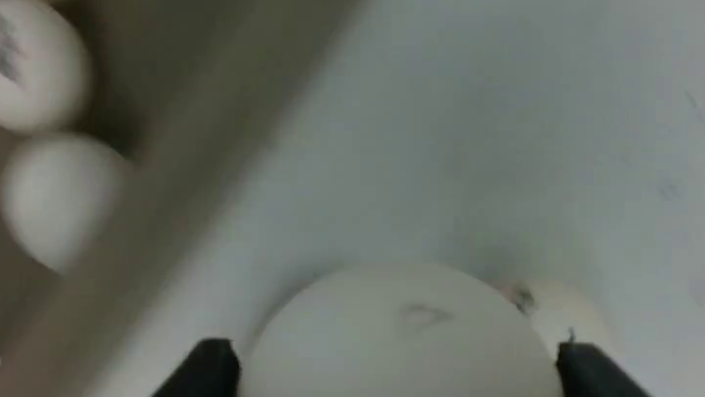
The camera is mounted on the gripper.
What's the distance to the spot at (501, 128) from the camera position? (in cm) It's about 26.9cm away.
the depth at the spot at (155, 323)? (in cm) Approximately 26.4cm.
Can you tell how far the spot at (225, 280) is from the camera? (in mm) 266mm or so.
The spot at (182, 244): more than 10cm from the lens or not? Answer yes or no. Yes.
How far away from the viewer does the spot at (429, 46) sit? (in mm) 277mm from the camera.
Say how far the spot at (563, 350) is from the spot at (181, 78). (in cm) Somewhere around 19.4cm.
